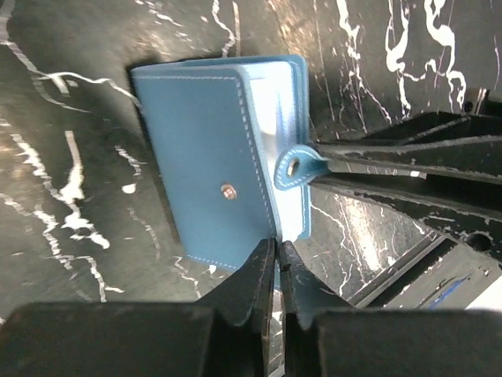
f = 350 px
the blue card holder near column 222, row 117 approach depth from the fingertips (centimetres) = 2.8
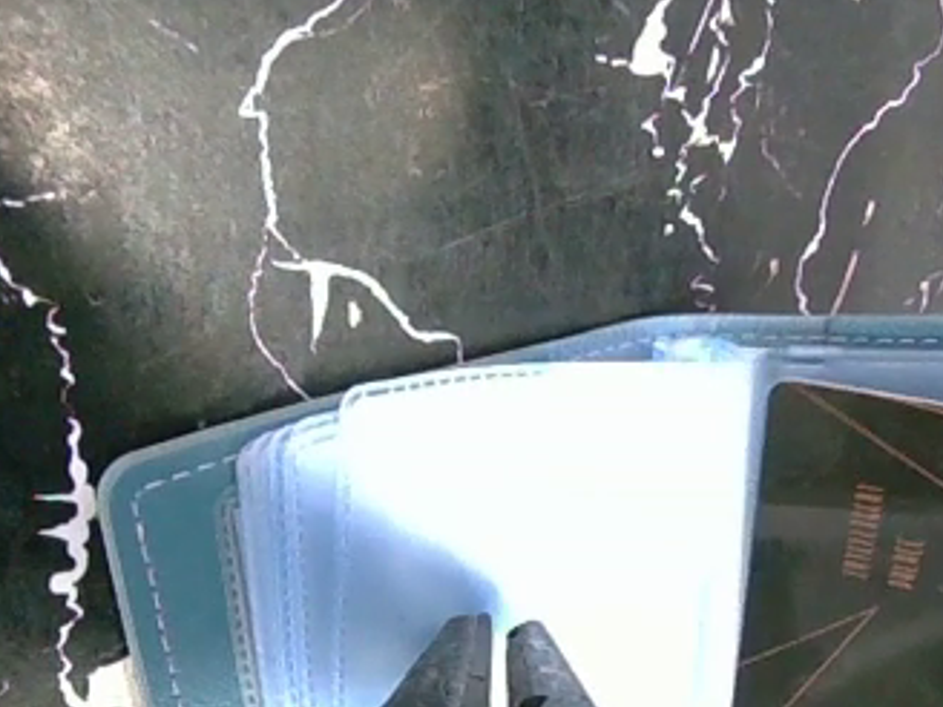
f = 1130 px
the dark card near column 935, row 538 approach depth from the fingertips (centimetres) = 1.1
